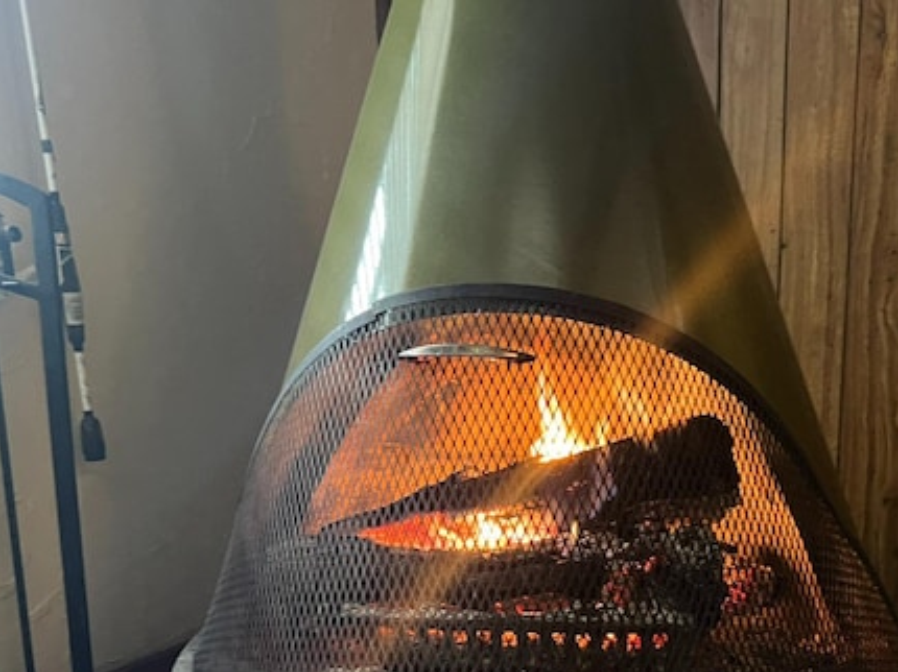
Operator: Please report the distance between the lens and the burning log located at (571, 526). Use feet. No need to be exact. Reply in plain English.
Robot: Seen from the camera, the burning log located at (571, 526) lies at a depth of 5 ft.
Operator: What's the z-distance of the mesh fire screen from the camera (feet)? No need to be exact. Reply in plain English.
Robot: From where the picture was taken, the mesh fire screen is about 5 ft away.
